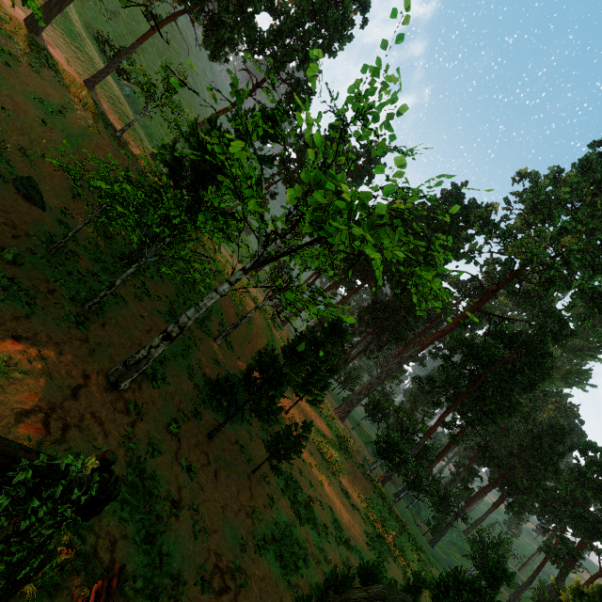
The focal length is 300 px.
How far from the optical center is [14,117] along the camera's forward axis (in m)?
16.7

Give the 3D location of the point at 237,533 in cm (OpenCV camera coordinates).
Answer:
(-227, 831, 1074)

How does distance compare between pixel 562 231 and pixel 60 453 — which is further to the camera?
pixel 562 231

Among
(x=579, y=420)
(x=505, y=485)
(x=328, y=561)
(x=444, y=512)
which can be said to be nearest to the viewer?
(x=328, y=561)

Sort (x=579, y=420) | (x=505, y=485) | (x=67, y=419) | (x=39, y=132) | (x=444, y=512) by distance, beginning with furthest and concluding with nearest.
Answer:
(x=579, y=420), (x=505, y=485), (x=444, y=512), (x=39, y=132), (x=67, y=419)

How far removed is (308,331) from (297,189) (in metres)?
16.3

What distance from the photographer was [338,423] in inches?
1406

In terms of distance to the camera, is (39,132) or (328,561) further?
(39,132)

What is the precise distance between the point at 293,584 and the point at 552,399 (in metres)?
66.4

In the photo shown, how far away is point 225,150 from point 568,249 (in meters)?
35.5

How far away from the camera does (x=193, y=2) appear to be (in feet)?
92.6

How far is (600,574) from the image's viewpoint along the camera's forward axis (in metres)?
31.8

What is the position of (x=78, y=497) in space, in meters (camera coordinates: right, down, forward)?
(-2.24, 1.97, 3.03)

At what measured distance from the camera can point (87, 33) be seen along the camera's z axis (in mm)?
36906

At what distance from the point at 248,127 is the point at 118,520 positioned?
12087 millimetres

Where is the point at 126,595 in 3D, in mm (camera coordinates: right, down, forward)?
(-3757, 6349, 6480)

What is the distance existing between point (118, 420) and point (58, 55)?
32.2 metres

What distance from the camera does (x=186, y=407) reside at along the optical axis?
13.8m

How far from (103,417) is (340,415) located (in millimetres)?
32134

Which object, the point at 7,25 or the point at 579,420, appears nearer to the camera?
the point at 7,25

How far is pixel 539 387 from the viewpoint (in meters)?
32.9

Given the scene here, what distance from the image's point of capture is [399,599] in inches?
204

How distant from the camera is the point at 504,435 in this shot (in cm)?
5859
